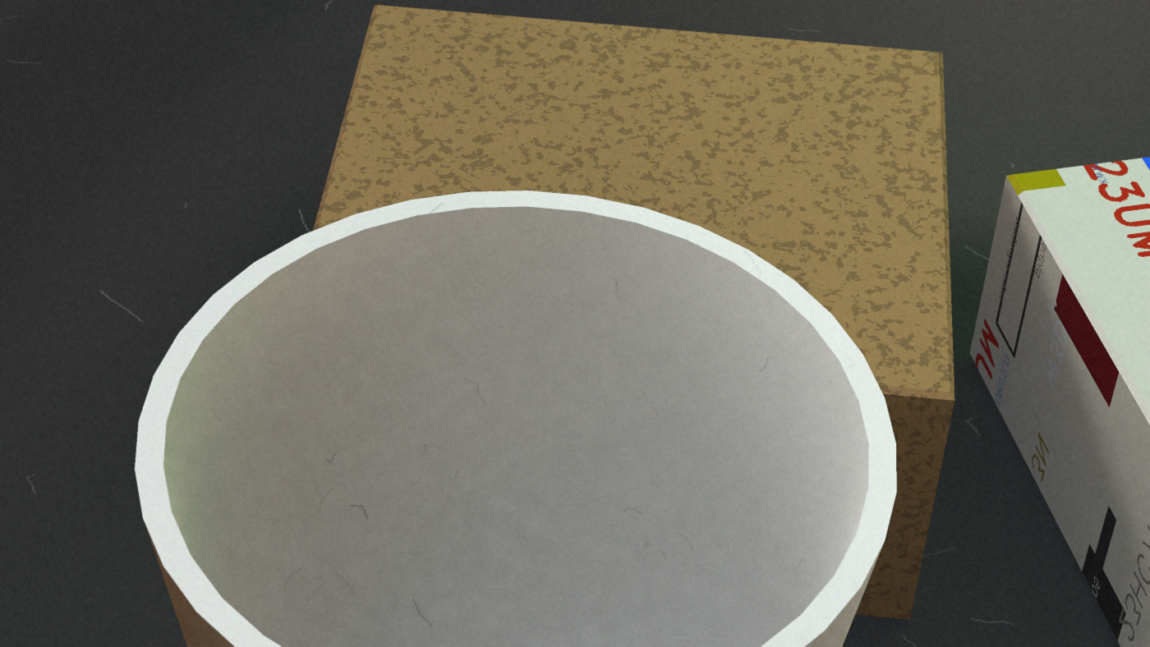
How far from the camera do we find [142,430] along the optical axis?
255 millimetres

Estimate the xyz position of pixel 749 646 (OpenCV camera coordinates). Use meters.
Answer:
(0.022, 0.041, 0.297)

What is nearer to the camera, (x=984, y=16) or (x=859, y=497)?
(x=859, y=497)

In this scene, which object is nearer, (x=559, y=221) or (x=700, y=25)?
(x=559, y=221)

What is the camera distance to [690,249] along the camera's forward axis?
0.281m

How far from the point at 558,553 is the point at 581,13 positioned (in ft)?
0.603

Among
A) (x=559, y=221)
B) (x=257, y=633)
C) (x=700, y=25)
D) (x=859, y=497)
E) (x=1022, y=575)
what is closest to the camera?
(x=257, y=633)

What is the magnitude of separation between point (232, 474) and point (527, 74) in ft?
0.393

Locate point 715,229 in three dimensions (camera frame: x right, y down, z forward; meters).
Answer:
(0.021, -0.014, 0.351)

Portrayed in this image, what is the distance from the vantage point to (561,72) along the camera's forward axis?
1.240 ft

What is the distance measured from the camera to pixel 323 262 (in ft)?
0.916

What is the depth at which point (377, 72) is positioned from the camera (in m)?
0.376

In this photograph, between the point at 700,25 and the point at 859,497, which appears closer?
the point at 859,497

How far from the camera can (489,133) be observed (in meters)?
0.366

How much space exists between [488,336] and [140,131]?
0.166 m

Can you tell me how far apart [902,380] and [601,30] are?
0.298 feet

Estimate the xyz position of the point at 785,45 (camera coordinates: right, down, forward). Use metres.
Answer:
(0.035, -0.046, 0.385)

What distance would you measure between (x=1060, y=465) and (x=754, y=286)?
11.2cm

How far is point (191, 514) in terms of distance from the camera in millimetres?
264

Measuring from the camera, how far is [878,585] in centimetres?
35.4

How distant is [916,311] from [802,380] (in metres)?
0.069

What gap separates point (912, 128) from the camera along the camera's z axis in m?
0.370

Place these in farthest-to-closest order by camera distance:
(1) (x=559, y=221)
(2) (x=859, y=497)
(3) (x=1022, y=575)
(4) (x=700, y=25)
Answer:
(4) (x=700, y=25), (3) (x=1022, y=575), (1) (x=559, y=221), (2) (x=859, y=497)
